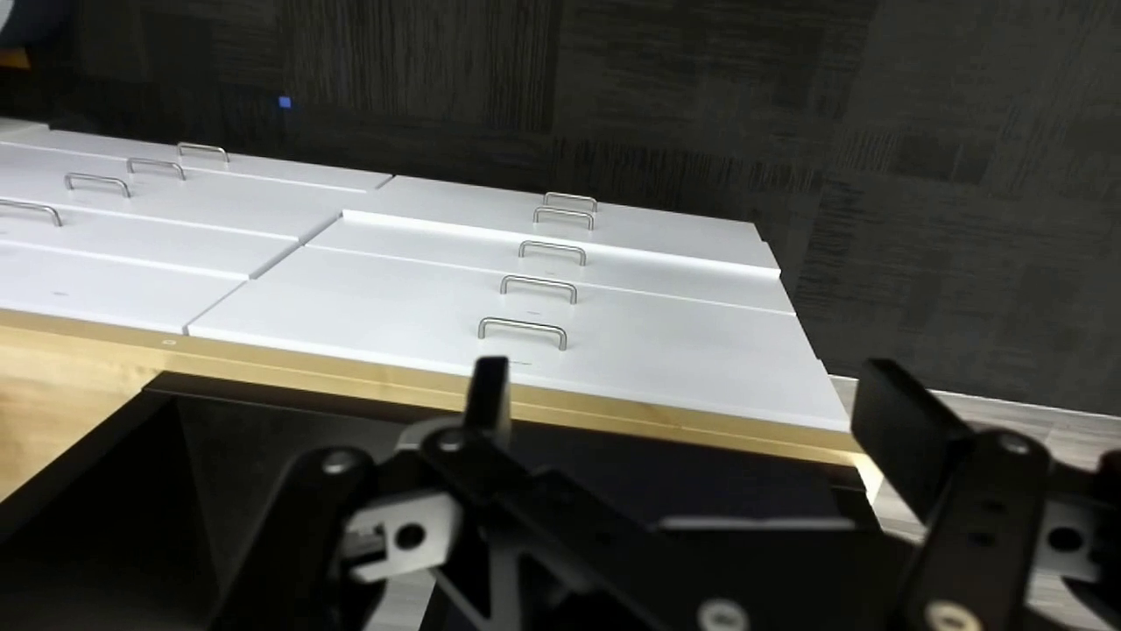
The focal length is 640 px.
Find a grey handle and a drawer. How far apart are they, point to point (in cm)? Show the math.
Grey handle: at (5, 202), depth ≈ 96.6 cm
Drawer: at (683, 353), depth ≈ 81.4 cm
Difference in the image plane ≈ 101.3 cm
Depth difference = 96.6 - 81.4 = 15.2 cm
Distance = √(difference in the image plane² + depth difference²) = √(101.3² + 15.2²) = 102.4 cm
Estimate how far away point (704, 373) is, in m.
0.77
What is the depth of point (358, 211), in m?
1.12
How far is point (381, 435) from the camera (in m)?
0.68
